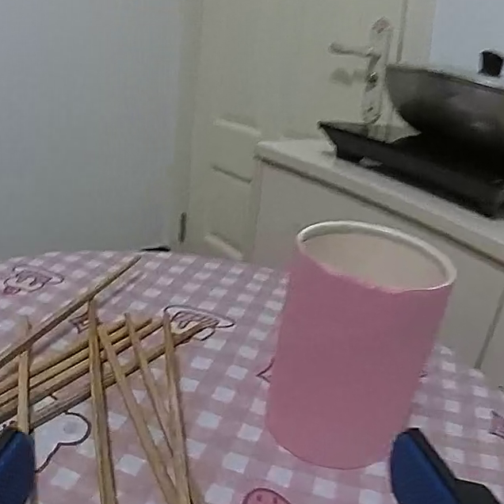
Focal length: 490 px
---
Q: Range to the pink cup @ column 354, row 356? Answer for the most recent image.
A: about 209 mm
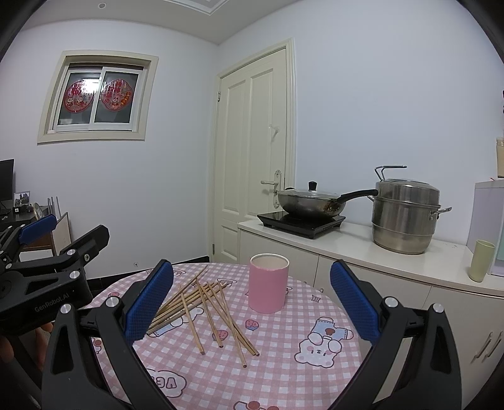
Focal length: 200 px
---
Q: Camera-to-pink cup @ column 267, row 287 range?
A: about 349 mm
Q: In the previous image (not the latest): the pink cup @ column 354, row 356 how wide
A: about 76 mm
